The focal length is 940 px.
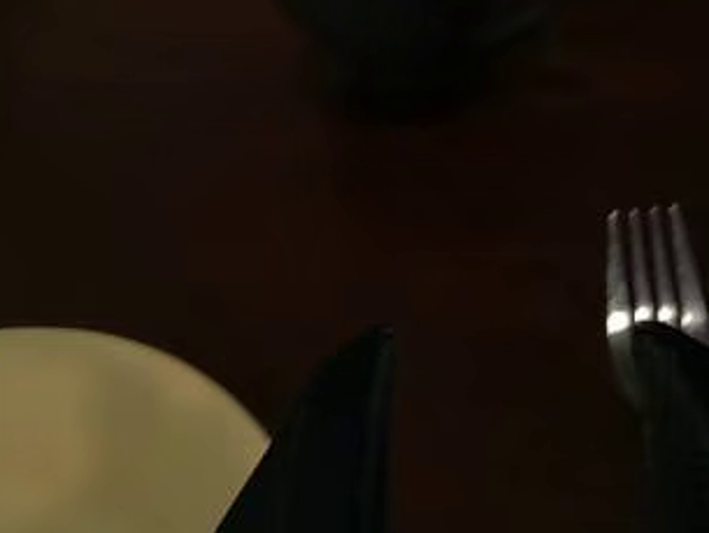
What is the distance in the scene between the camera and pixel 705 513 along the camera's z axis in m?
0.080

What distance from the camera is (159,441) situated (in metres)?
0.216

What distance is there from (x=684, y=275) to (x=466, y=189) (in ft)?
0.233

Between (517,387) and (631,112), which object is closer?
(517,387)

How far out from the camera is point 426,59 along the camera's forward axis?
30.2 cm

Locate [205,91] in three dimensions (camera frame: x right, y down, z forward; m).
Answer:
(-0.054, -0.064, 0.344)

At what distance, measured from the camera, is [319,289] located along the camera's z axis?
0.832 feet

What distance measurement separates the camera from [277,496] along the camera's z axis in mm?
78

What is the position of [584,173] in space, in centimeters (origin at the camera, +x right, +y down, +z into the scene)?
(6.5, -2.6, 25.9)

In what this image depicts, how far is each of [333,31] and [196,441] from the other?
0.138 meters

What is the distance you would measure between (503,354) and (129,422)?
0.291 ft

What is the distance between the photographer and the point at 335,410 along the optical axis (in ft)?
0.286

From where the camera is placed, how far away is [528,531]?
0.186 metres

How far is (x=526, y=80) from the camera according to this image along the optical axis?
300 mm

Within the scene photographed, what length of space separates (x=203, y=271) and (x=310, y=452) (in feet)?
0.639

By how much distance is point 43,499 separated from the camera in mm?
225

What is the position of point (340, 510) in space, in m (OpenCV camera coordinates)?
(-0.001, 0.019, 0.075)

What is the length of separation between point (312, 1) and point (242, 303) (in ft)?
0.308
